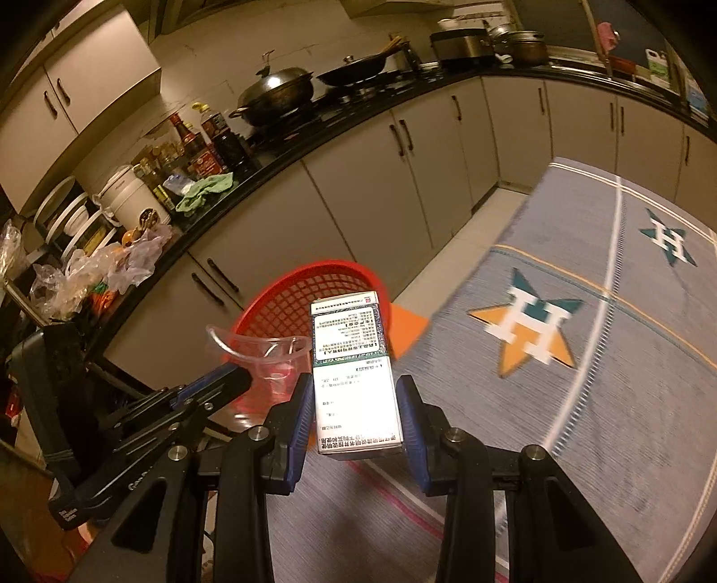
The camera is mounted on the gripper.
pixel (136, 242) minus pixel (349, 371) depth = 37.4 centimetres.
sensor-to-pixel (553, 215) distance = 25.1 centimetres.
depth reading for pixel (347, 369) = 11.6 centimetres.
viewer distance to pixel (330, 180) = 75.7 centimetres.
sensor-to-pixel (267, 261) distance = 74.6 centimetres.
Distance (pixel (330, 180), pixel (136, 242)) = 56.9 centimetres.
pixel (223, 127) depth from viewpoint = 65.0 centimetres.
